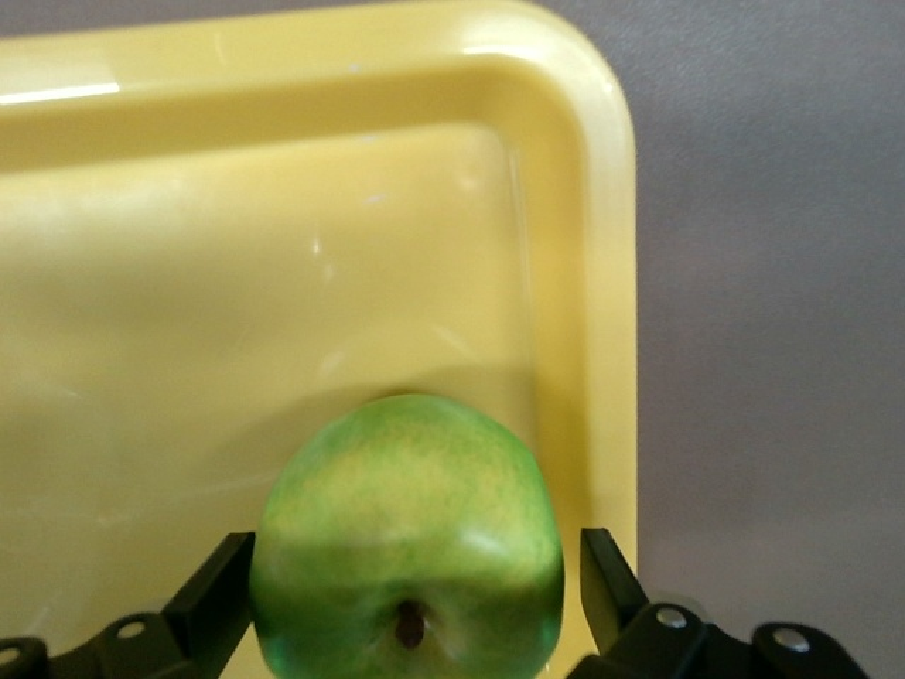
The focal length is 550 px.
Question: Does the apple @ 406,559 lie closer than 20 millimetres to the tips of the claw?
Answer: no

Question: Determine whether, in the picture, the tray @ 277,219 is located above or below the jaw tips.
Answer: above

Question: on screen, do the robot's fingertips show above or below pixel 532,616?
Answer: above

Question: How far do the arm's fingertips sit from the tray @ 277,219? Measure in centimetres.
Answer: 10.2 centimetres

